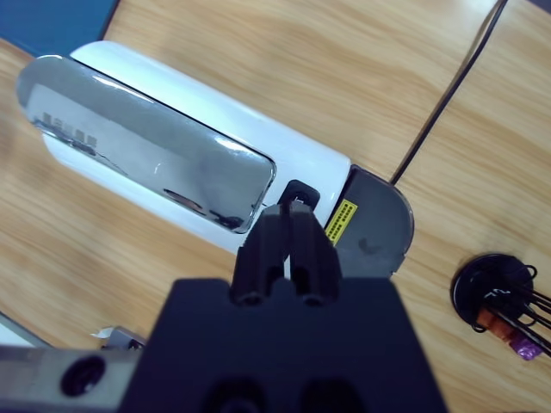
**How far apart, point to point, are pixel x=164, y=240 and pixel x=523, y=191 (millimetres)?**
517 millimetres

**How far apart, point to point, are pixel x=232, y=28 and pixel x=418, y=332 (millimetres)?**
509 millimetres

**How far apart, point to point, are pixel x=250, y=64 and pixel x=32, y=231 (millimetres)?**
442 millimetres

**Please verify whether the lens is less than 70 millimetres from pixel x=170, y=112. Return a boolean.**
False

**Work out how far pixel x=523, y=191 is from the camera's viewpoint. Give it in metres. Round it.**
0.34 metres

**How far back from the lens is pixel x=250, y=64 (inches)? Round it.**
14 inches

